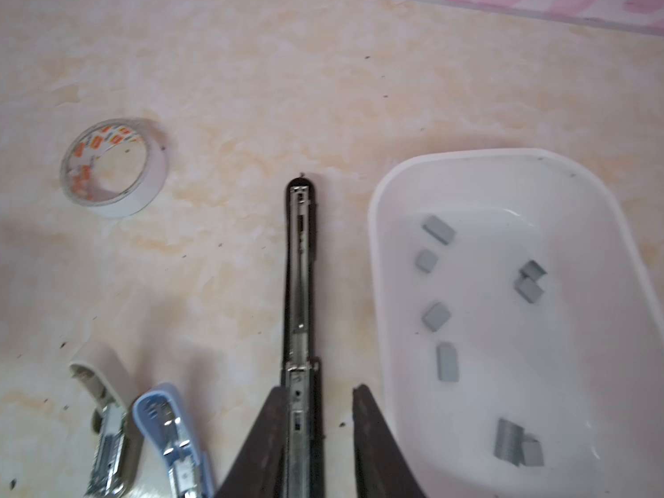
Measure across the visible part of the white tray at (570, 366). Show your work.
Actual span ≈ 16.3 cm
Edges: (379, 342), (663, 318)
Span in the image = √((663 − 379)² + (342 − 318)²) = 285 px
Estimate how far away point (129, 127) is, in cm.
29.4
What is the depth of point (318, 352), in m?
0.23
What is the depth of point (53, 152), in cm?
31.8
